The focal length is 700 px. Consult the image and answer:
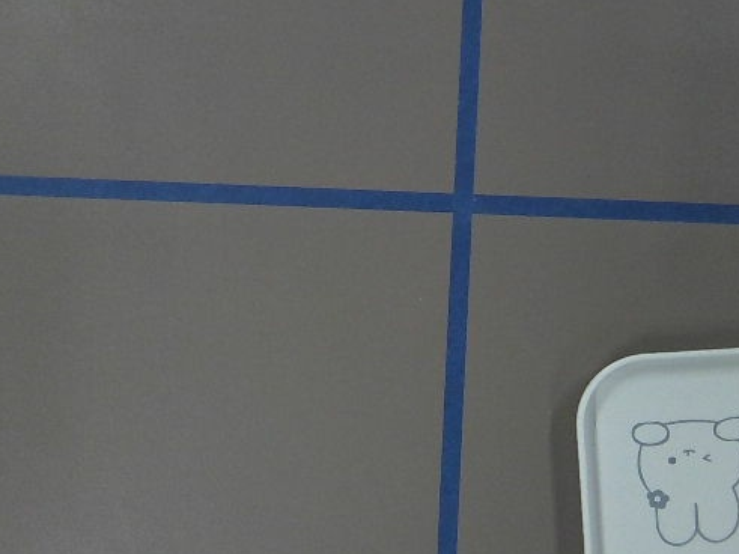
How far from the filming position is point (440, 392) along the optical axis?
352 mm

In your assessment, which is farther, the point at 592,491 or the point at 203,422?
the point at 203,422

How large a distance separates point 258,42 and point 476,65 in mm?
112

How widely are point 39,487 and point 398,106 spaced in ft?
0.884

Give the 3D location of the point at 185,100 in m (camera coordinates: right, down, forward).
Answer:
(-0.093, -0.090, 0.368)

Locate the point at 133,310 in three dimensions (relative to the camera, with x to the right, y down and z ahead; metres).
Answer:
(-0.121, 0.018, 0.367)

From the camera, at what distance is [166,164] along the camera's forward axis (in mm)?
368

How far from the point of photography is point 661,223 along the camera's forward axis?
13.57 inches

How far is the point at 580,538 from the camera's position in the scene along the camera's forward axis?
0.343m

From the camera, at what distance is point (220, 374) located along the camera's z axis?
1.188 ft

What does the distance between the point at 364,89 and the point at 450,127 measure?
0.156 ft

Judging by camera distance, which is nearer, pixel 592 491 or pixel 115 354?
pixel 592 491

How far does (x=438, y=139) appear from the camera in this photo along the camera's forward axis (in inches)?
14.00

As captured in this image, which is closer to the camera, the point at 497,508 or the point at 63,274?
the point at 497,508

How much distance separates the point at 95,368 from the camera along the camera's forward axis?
368 mm

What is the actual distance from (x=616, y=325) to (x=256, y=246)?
0.187 m

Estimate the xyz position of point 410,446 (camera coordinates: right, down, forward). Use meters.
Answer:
(0.021, 0.086, 0.352)

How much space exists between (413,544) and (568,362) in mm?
121

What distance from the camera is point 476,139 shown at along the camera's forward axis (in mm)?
354

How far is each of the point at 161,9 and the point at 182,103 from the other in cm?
4.9

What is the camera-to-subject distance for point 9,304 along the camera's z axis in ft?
1.224
